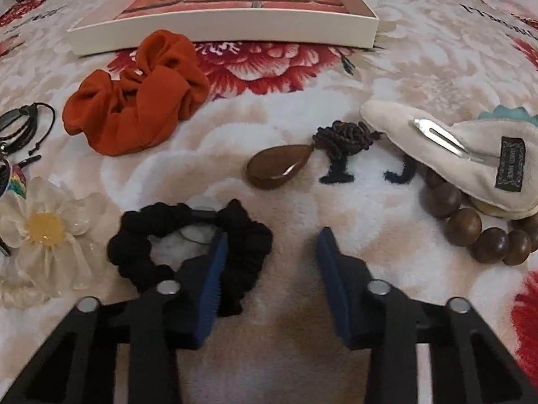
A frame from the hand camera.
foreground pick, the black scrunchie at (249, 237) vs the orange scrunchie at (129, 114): black scrunchie
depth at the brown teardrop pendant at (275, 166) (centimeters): 14.9
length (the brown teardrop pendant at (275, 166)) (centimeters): 3.3
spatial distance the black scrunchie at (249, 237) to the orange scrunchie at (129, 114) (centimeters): 10.2
